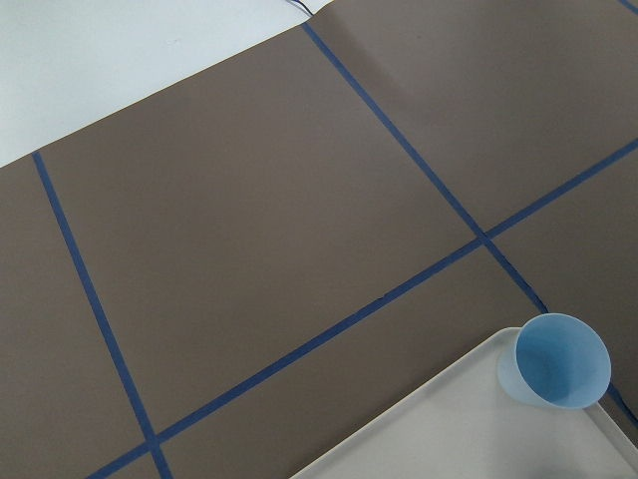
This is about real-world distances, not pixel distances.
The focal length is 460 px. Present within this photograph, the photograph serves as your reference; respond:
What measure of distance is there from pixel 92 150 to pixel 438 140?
43.3cm

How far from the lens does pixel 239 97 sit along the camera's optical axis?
0.608m

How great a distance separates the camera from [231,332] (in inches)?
19.05

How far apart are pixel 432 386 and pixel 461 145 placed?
0.944 feet

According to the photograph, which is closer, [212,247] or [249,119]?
[212,247]

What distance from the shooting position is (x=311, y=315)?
487mm

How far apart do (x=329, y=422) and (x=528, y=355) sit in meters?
0.204

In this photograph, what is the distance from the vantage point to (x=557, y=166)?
0.543 metres

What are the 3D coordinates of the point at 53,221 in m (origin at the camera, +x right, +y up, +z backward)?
(-0.315, 0.025, -0.548)

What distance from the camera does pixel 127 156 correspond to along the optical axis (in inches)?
22.85

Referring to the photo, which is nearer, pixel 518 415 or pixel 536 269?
pixel 518 415

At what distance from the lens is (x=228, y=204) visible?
54.6cm

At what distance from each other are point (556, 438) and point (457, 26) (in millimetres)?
525

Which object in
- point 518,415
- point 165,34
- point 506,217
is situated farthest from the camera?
point 165,34

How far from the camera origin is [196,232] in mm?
534

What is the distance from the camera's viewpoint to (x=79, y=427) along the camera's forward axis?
1.488 ft

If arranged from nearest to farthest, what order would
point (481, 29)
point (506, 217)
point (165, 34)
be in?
point (506, 217), point (481, 29), point (165, 34)

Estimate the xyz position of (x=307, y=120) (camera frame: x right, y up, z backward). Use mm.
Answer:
(-15, 155, -589)

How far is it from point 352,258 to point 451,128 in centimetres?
21.2

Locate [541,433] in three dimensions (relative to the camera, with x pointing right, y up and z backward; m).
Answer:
(0.206, -0.177, -0.429)

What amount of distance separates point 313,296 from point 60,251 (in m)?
0.297

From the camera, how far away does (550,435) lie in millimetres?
427

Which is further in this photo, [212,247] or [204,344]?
[212,247]
